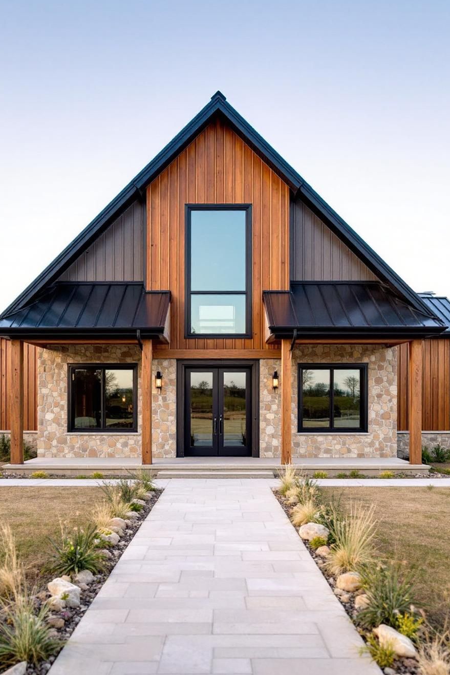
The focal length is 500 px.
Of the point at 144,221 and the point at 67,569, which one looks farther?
the point at 144,221

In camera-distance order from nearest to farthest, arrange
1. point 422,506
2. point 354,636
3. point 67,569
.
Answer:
point 354,636, point 67,569, point 422,506

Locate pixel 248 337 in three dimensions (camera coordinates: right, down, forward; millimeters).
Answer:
(608, -8, 13125)

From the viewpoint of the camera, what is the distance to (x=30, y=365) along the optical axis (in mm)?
14696

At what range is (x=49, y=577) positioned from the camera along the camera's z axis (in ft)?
17.0

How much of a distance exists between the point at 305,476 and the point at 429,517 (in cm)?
335

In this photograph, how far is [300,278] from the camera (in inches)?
536

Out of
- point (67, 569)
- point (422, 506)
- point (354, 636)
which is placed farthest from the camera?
point (422, 506)

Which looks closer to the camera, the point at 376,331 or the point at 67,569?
the point at 67,569

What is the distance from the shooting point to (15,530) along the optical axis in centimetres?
694

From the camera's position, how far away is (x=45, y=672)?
3.46 m

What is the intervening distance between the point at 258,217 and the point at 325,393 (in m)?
5.05

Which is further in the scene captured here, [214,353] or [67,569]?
[214,353]

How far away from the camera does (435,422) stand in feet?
49.1

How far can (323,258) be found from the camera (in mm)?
13702

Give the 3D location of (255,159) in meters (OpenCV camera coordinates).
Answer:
(0.82, -4.81, 13.50)

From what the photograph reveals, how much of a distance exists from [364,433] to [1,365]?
35.9 feet

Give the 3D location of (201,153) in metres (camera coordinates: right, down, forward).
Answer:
(-0.63, -4.95, 13.45)

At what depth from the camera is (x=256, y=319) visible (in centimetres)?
1317

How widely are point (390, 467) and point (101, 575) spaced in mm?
8395

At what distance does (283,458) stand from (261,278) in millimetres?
4680

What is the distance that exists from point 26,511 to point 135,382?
18.2 ft

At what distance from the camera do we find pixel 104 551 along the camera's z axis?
587 centimetres
